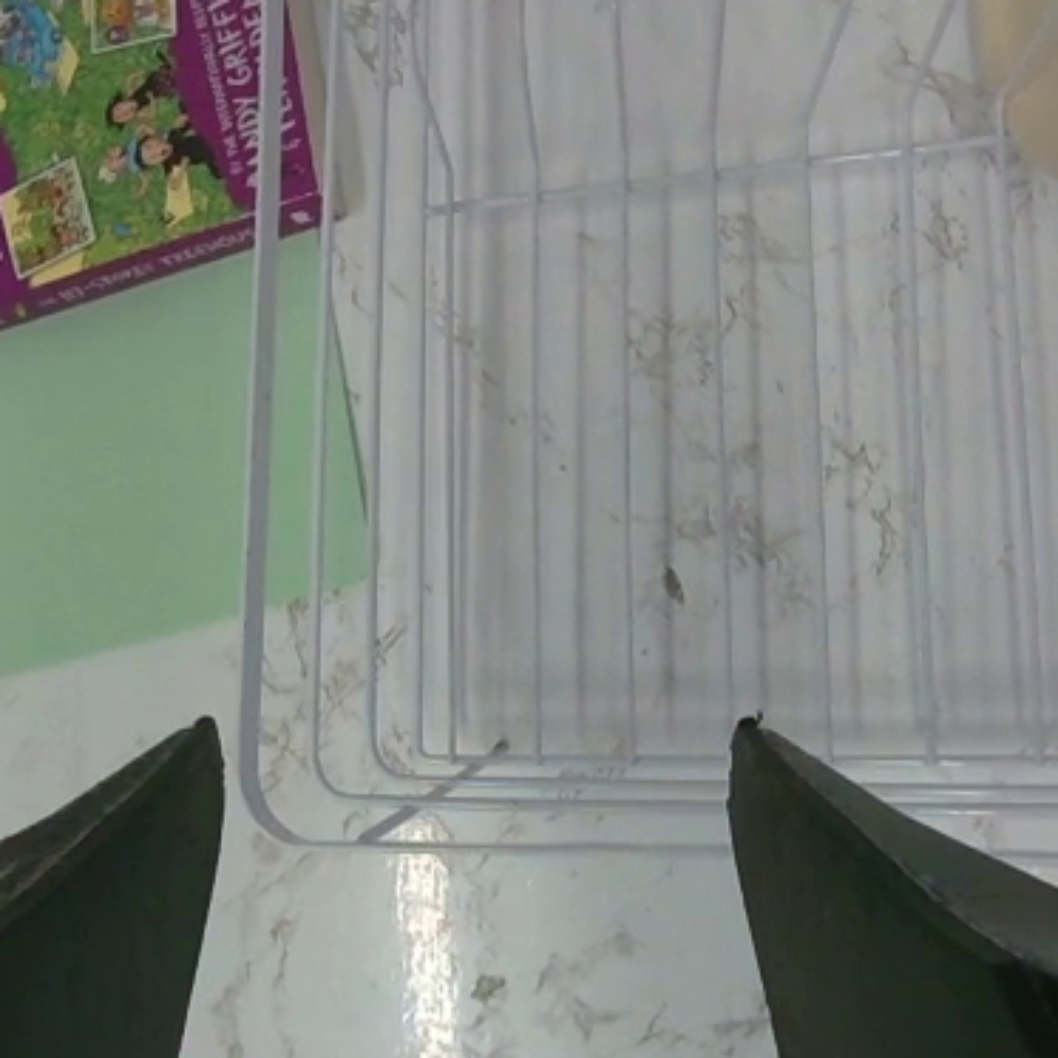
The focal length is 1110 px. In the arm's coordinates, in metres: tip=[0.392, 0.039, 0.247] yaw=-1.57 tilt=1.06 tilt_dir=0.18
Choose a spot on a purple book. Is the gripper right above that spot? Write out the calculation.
Purple book: pixel (60, 123)
Going straight down, the gripper lands at: (686, 771)
Offset right in the picture ≈ -0.233 m
Offset up in the picture ≈ 0.257 m
Picture right, in the arm's axes = (cos(yaw), sin(yaw)) = (cos(-1.57), sin(-1.57)) = (0.001, -1.000)
Picture up, in the arm's axes = (-sin(yaw), cos(yaw)) = (1.000, 0.001)
Move = offset right × picture right + offset up × picture up = -0.233 × (0.001, -1.000) + 0.257 × (1.000, 0.001) = (0.257, 0.233) m
New position = tip + move = (0.392, 0.039) + (0.257, 0.233) = (0.649, 0.272) m
Length of the move = √(0.257² + 0.233²) = 0.347 m
Lined up (within 0.02 m)? 0.347 ≥ 0.02, so no
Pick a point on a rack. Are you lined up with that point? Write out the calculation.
Rack: pixel (812, 415)
Going straight down, the gripper lands at: (686, 771)
Offset right in the picture ≈ 0.047 m
Offset up in the picture ≈ 0.117 m
Picture right, in the arm's axes = (cos(yaw), sin(yaw)) = (cos(-1.57), sin(-1.57)) = (0.001, -1.000)
Picture up, in the arm's axes = (-sin(yaw), cos(yaw)) = (1.000, 0.001)
Move = offset right × picture right + offset up × picture up = 0.047 × (0.001, -1.000) + 0.117 × (1.000, 0.001) = (0.117, -0.047) m
New position = tip + move = (0.392, 0.039) + (0.117, -0.047) = (0.509, -0.008) m
Length of the move = √(0.117² + (-0.047)²) = 0.126 m
Lined up (within 0.02 m)? 0.126 ≥ 0.02, so no
